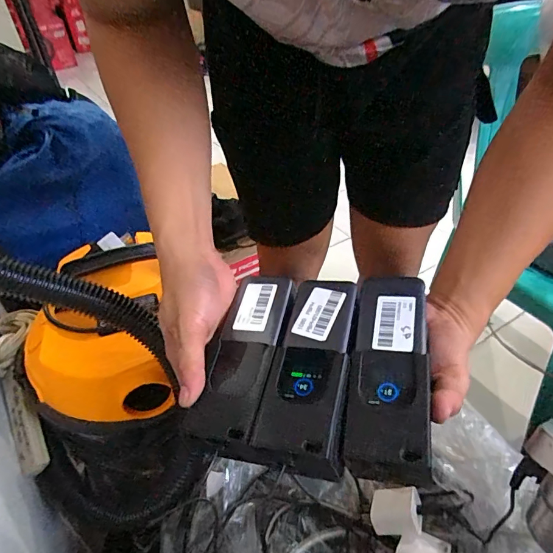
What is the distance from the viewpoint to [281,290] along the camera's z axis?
37.5 centimetres

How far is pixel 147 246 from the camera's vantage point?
0.54 m

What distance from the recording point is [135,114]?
0.36 m

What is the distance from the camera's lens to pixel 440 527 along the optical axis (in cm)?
41.7

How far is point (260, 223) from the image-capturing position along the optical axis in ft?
2.13

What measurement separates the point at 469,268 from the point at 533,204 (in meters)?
0.07

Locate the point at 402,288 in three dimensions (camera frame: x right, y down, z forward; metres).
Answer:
(0.108, 0.010, 0.348)

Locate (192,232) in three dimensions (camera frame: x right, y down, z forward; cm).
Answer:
(-7.5, -3.9, 36.1)

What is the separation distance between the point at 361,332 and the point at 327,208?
13.70 inches

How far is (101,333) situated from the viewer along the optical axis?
1.661ft

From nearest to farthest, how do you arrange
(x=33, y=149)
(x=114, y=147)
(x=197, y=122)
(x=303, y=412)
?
(x=303, y=412)
(x=197, y=122)
(x=33, y=149)
(x=114, y=147)

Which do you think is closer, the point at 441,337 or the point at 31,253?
the point at 441,337

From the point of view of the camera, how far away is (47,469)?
0.58 meters

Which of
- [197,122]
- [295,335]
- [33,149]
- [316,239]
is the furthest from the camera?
[33,149]

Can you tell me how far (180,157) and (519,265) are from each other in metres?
0.32

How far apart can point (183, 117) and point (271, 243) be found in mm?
302

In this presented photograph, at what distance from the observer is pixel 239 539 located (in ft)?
1.39

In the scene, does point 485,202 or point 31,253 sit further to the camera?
point 31,253

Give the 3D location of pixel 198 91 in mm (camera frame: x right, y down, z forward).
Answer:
(-74, -174, 384)

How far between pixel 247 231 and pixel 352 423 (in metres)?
0.41

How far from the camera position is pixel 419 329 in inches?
12.61

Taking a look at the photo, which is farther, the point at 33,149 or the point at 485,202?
the point at 33,149

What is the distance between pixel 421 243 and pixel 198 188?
373mm
